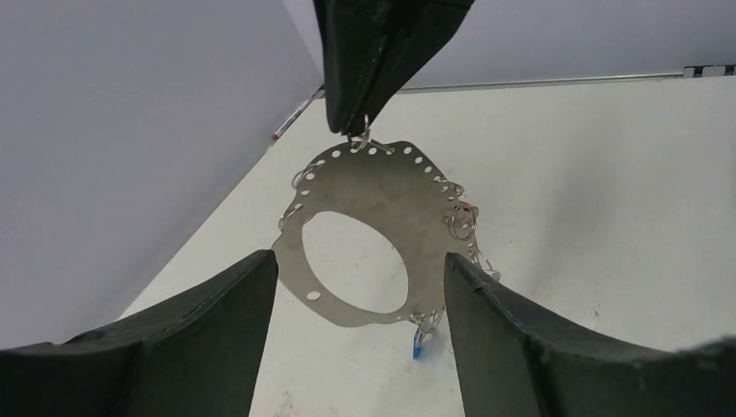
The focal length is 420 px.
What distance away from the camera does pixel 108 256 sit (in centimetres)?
62.3

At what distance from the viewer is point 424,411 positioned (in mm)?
346

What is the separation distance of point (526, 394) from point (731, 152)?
47.7cm

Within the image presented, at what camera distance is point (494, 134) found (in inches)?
22.19

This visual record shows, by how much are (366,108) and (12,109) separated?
537 millimetres

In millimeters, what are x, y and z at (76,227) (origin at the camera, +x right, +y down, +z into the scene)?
(-407, 27, 584)

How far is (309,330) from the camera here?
0.45 m

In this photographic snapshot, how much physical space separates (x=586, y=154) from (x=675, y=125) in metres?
0.10

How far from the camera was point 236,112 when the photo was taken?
2.509ft

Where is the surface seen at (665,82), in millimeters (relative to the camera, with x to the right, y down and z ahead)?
(366, -154, 505)

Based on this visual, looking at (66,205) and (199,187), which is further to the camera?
(199,187)

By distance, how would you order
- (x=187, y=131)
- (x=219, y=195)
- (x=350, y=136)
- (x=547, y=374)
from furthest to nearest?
(x=219, y=195) → (x=187, y=131) → (x=350, y=136) → (x=547, y=374)

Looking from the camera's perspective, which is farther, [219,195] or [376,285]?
[219,195]

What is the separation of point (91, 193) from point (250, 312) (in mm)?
595

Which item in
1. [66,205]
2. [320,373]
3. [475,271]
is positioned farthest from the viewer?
[66,205]

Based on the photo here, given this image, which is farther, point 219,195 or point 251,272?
point 219,195

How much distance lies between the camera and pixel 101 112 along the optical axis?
1.931 feet

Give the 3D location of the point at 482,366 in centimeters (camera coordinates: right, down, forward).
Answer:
(2.7, 3.7, 9.7)

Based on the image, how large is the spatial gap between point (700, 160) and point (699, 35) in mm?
211

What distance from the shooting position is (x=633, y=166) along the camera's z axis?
435 millimetres

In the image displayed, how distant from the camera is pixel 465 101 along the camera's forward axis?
64.6cm

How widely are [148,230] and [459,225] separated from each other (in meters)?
0.58

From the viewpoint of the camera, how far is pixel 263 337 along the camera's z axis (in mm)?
135
